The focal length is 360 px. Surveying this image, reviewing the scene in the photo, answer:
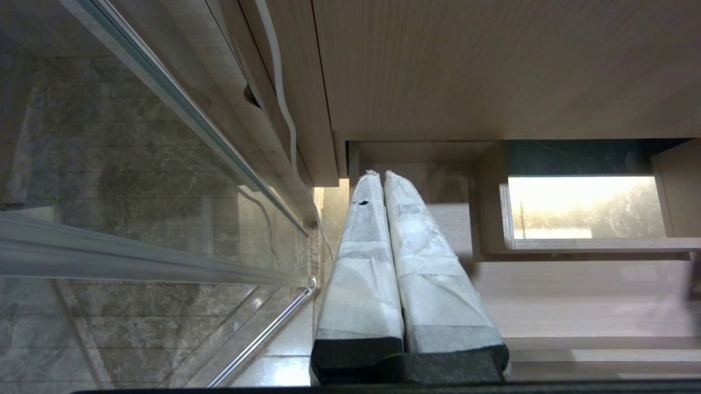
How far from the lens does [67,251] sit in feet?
0.559

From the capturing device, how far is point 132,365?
86.5 centimetres

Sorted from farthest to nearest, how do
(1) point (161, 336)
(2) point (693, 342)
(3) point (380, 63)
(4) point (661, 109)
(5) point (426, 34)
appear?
(1) point (161, 336) → (2) point (693, 342) → (4) point (661, 109) → (3) point (380, 63) → (5) point (426, 34)

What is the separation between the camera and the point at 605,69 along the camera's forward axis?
37.8 cm

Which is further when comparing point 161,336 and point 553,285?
point 161,336

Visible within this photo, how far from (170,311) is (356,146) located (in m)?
0.644

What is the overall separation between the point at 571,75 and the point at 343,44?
26.0 cm

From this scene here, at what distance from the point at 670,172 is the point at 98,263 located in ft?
3.201

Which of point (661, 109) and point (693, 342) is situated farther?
point (693, 342)

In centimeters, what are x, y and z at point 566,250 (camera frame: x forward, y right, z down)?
(62.2, 39.2, 8.0)

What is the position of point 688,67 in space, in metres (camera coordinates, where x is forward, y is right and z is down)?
(0.375, 0.367, -0.148)

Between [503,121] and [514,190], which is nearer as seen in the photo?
[503,121]

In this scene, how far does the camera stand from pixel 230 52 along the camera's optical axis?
273 mm

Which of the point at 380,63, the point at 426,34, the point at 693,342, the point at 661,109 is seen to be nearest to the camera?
the point at 426,34

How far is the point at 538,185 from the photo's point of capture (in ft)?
2.561

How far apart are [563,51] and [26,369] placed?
1027mm

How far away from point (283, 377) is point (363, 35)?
2.708ft

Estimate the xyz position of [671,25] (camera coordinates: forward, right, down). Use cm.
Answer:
(31.0, 28.9, -15.9)

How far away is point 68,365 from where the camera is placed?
782 millimetres

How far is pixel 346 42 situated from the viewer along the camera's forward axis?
13.11 inches

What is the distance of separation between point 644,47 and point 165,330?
40.39 inches

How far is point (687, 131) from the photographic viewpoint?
0.546m

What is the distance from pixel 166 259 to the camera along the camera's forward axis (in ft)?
0.824
